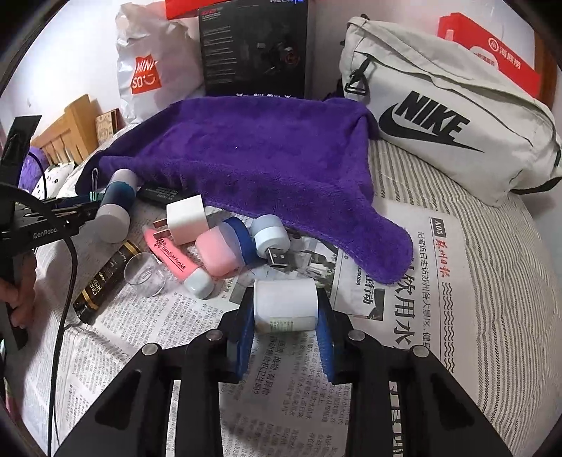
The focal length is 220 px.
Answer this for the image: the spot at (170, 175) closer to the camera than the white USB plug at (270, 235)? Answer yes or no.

no

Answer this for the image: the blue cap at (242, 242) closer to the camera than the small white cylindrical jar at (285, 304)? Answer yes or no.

no

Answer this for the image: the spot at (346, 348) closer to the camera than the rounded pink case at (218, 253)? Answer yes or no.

yes

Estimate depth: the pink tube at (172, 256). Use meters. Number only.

0.132

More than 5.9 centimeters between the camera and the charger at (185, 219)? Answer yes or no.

yes

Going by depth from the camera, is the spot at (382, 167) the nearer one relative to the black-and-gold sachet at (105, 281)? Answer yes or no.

no

